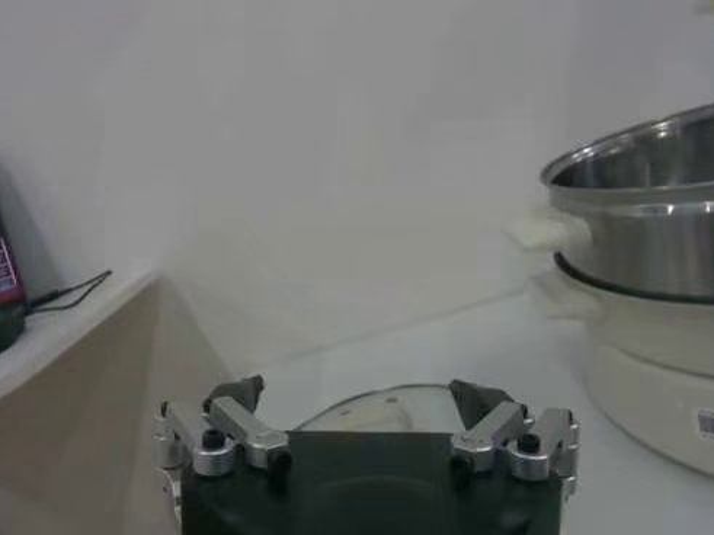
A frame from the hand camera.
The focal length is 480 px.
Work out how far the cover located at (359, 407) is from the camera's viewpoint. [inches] 21.6 inches
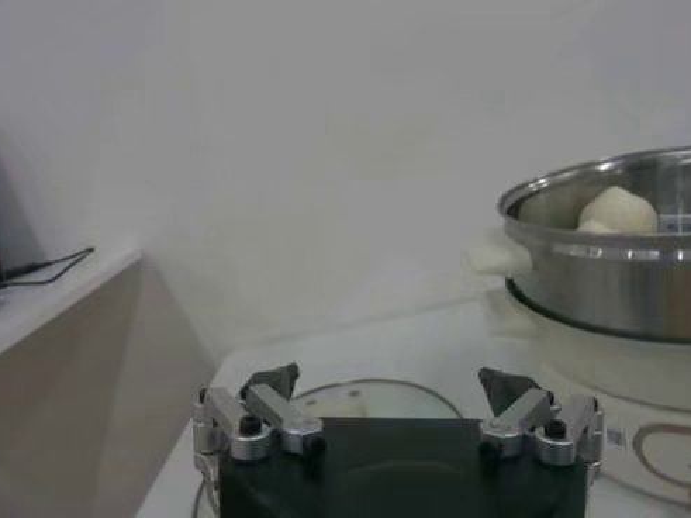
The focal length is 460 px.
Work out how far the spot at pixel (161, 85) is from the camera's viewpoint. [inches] 26.1 inches
